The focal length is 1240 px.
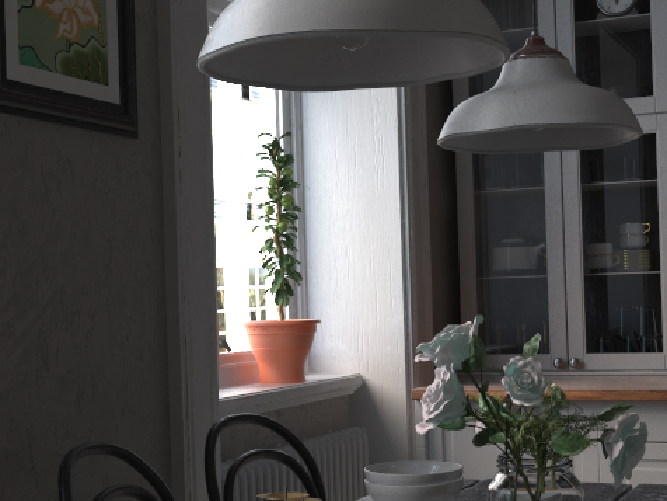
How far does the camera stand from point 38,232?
2438 millimetres

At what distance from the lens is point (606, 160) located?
14.7ft

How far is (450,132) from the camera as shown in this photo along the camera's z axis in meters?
2.26

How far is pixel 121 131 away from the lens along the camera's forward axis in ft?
8.87

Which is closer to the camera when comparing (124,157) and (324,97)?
(124,157)

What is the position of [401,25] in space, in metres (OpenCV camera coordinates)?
(0.07, -0.24, 1.34)

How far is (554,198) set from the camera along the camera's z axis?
453 centimetres

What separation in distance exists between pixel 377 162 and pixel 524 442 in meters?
2.70

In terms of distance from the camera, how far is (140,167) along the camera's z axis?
2791mm

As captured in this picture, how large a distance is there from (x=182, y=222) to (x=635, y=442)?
59.2 inches

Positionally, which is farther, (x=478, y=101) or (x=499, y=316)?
(x=499, y=316)

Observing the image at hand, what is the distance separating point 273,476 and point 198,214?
98 centimetres

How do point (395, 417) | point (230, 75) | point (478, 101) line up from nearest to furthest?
point (230, 75) → point (478, 101) → point (395, 417)

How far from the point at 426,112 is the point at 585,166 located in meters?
0.61

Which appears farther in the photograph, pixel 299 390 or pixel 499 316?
pixel 499 316

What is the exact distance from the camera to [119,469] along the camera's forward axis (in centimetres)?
266

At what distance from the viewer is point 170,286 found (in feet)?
9.38

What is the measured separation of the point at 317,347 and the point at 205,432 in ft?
4.89

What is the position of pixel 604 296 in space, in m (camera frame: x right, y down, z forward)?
(0.97, 0.17, 4.45)

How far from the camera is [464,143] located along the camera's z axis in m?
2.46

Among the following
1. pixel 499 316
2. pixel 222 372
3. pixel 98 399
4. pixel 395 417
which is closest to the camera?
pixel 98 399

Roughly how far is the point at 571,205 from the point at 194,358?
6.66ft

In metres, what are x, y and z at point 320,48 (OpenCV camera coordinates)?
(-0.02, -0.27, 1.67)
